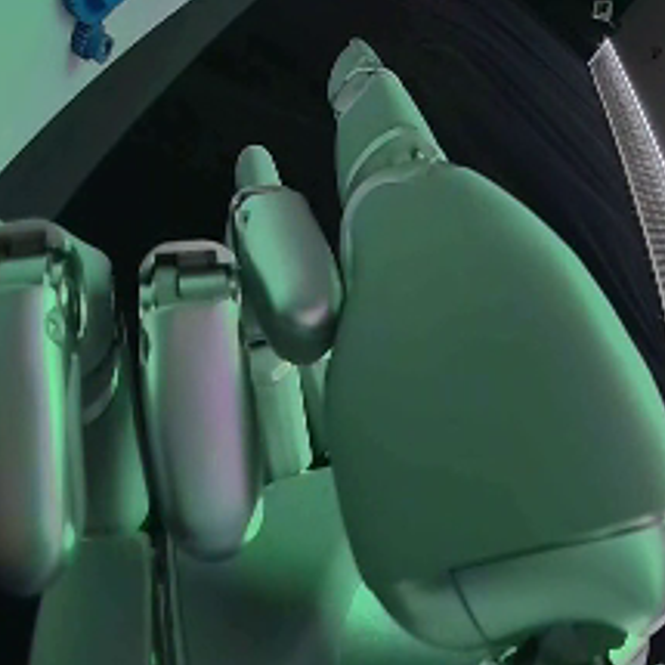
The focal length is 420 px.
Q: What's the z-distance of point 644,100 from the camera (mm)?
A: Roughly 1753 millimetres from the viewpoint.
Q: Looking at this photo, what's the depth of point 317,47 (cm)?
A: About 99.9 centimetres from the camera.
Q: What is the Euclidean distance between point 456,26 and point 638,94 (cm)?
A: That's roughly 132.8 centimetres.
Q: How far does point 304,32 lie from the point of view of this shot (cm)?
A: Estimated at 100.0 centimetres.
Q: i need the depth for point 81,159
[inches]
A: I'd estimate 11.6 inches.
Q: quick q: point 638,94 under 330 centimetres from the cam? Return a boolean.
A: True
